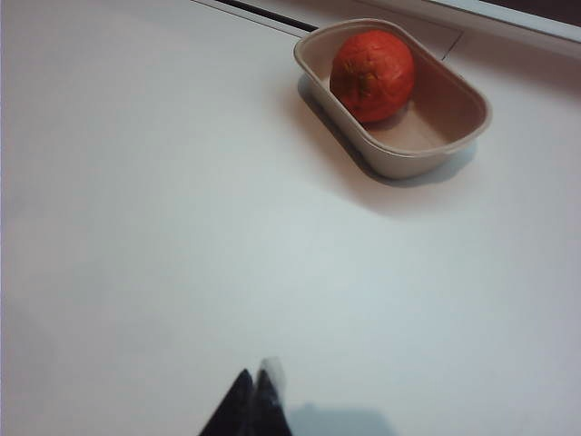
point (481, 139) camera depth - 15.0 inches
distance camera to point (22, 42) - 19.3 inches
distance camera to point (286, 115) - 15.9 inches
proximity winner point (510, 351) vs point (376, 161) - point (510, 351)
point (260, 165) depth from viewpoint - 14.3 inches
